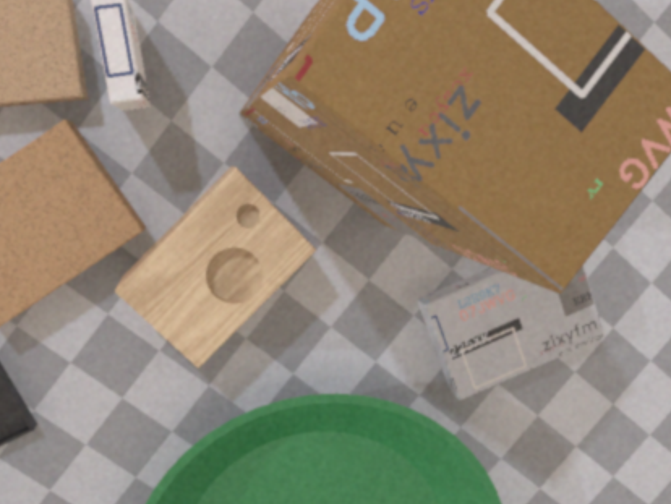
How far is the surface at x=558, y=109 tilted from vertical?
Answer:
Around 90°
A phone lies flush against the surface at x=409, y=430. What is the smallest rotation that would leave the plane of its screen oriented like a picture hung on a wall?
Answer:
Around 47°
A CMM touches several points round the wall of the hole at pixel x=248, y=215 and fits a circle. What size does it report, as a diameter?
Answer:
Around 0.01m
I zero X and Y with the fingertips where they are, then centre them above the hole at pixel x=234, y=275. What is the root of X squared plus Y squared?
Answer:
Around 0.01m
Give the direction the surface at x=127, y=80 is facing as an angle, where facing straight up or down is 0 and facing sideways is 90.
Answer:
Around 0°
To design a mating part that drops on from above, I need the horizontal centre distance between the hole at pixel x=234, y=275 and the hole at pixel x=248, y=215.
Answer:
Around 0.03m
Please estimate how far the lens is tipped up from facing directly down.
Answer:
Around 13°
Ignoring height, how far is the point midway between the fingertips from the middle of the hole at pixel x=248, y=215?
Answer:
Around 0.02m
